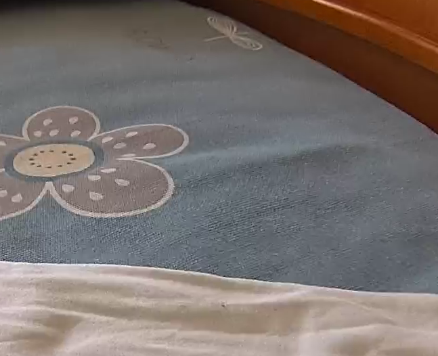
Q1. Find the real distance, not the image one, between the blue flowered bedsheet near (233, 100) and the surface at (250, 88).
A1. ~3.5 cm

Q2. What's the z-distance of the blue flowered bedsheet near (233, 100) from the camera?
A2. ~38.0 cm

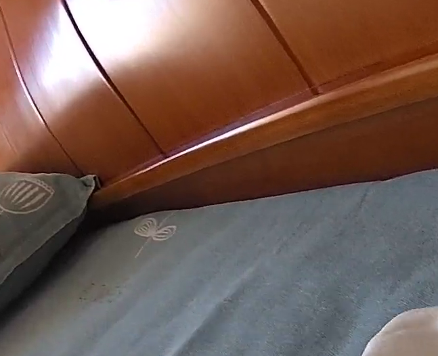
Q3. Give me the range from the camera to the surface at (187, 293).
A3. ~37.7 cm

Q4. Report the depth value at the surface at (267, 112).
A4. ~41.8 cm

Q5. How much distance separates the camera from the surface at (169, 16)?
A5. ~44.2 cm

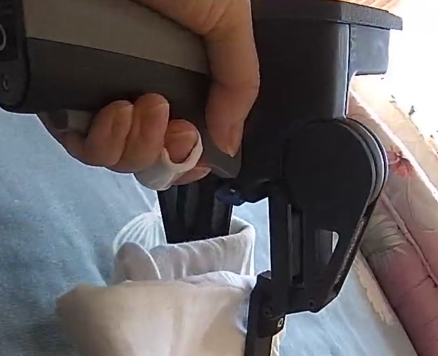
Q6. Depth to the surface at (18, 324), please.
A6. ~21.7 cm

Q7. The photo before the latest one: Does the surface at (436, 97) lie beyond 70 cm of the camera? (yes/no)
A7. No

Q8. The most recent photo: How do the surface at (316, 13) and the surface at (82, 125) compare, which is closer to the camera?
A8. The surface at (82, 125)

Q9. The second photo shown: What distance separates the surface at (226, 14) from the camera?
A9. ~39.2 cm

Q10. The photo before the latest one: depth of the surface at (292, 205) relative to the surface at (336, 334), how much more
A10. ~17.9 cm

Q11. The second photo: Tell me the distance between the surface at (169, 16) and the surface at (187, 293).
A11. ~24.6 cm

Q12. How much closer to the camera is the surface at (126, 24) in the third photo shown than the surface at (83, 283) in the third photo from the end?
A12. 4.0 cm

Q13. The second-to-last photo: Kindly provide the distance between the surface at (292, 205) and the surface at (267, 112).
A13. ~8.0 cm

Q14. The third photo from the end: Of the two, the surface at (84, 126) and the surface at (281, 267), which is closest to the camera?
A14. The surface at (281, 267)

